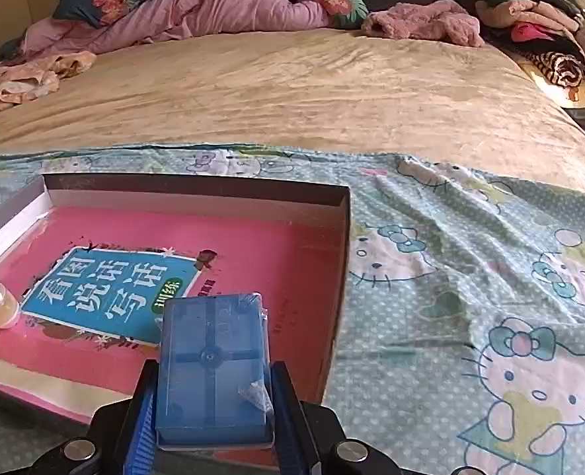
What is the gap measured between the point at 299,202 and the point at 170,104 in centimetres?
41.6

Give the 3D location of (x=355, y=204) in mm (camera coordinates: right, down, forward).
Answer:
(57, -30, 363)

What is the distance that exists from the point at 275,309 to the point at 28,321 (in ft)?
0.567

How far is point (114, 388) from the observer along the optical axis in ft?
0.648

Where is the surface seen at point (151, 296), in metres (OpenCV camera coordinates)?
(-0.094, 0.039, 0.257)

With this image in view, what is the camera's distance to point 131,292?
0.259 m

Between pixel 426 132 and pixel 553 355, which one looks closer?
pixel 553 355

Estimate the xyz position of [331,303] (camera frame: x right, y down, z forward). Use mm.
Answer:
(26, 42, 259)

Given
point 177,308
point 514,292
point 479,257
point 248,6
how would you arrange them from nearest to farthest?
point 177,308, point 514,292, point 479,257, point 248,6

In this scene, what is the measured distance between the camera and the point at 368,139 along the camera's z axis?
1.641ft

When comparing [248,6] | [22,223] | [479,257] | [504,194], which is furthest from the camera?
[248,6]

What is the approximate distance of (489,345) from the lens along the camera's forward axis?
0.220 m

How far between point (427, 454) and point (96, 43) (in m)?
1.596

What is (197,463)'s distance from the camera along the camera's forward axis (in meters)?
0.141

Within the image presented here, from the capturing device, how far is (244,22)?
1.315 m

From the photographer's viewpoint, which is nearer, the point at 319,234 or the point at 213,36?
the point at 319,234

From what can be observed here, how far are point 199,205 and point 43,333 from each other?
0.555 feet

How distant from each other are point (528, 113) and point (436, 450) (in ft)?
2.301

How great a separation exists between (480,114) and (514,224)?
361mm

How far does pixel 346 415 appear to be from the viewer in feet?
0.640

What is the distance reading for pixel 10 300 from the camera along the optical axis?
0.222 metres

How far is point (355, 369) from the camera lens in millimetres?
218

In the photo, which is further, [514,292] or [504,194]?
[504,194]
